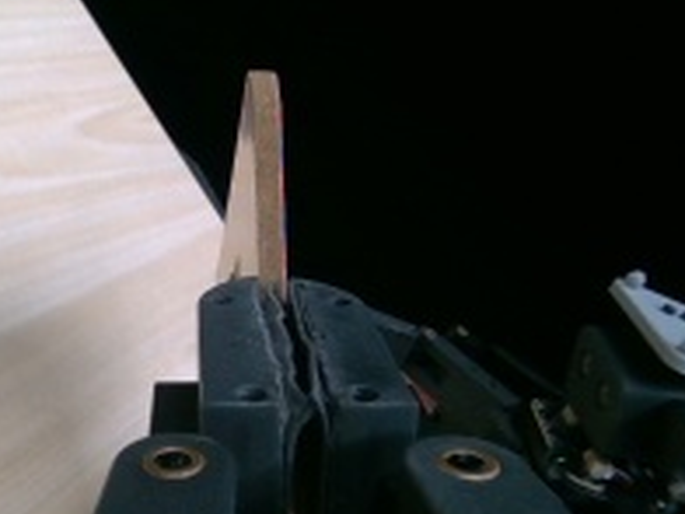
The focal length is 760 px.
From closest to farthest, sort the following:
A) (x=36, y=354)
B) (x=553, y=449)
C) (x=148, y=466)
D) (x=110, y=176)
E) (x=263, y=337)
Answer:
1. (x=148, y=466)
2. (x=263, y=337)
3. (x=36, y=354)
4. (x=553, y=449)
5. (x=110, y=176)

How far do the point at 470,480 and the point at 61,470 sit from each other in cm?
19.4

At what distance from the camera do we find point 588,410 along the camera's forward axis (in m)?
0.28

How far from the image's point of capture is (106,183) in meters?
0.32

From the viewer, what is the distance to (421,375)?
321 millimetres

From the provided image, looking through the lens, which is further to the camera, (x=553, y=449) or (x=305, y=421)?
(x=553, y=449)

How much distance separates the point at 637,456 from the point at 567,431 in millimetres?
27

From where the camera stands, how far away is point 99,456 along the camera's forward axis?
24.6cm

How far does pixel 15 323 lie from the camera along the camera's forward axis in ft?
0.80

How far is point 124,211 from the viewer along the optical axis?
12.58 inches

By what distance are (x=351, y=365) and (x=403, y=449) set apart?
0.01 metres

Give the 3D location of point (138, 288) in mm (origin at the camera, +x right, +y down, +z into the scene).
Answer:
(-84, 13, 303)

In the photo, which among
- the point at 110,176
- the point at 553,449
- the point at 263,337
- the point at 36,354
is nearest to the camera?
the point at 263,337

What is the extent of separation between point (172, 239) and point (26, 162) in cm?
7.7

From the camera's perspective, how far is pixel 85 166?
31.4 cm

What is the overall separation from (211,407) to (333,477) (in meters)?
0.01

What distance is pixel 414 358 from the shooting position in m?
0.32

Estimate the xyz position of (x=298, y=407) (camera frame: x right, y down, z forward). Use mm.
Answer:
(-5, 17, 87)

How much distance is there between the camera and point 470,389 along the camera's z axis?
1.004 feet

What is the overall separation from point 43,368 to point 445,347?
161 millimetres

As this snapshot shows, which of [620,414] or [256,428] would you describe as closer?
[256,428]

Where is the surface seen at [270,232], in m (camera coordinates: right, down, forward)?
(-0.013, -0.004, 0.130)

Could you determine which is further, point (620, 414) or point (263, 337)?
point (620, 414)
